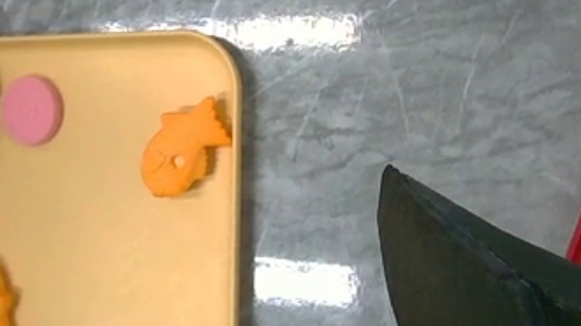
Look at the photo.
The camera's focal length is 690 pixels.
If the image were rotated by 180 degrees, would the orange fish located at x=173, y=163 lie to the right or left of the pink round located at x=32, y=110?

left

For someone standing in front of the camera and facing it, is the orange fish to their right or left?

right

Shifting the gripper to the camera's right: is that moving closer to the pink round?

no

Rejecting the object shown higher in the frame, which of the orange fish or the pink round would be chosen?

the orange fish

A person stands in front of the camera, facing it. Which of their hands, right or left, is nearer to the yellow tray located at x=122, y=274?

right

